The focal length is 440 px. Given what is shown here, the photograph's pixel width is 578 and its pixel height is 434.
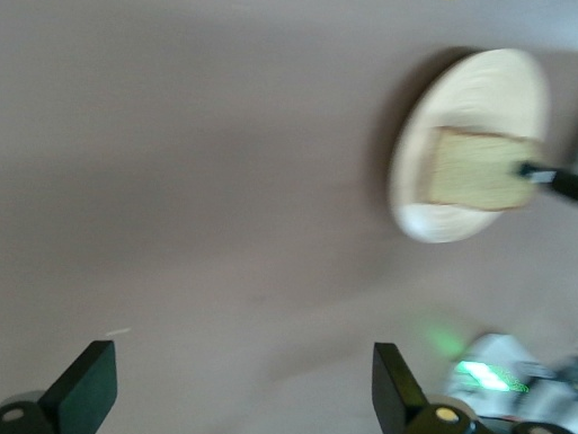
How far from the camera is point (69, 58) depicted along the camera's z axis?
0.363 meters

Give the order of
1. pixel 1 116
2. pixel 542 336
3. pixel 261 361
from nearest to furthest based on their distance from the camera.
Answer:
pixel 1 116, pixel 261 361, pixel 542 336

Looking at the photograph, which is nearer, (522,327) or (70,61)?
(70,61)

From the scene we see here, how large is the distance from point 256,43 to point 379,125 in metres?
0.220

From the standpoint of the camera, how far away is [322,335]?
0.729 metres

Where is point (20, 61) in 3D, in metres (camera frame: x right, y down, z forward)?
(-0.221, -0.128, 0.345)

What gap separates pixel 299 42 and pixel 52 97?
0.845ft

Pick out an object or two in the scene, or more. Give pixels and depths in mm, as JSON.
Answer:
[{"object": "plate", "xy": [495, 86], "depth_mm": 646}, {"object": "toast", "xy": [476, 169], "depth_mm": 650}]

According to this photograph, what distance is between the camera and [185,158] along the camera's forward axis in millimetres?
463

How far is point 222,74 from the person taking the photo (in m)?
0.445

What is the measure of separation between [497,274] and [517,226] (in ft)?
0.383

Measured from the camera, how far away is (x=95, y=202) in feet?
1.412

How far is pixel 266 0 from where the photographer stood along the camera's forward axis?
17.12 inches

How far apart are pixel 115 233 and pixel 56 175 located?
8.8 centimetres

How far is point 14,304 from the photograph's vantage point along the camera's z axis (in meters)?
0.432

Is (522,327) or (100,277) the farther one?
(522,327)

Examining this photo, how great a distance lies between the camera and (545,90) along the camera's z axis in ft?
2.508

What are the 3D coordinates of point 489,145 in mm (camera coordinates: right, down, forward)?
(290, -103, 639)
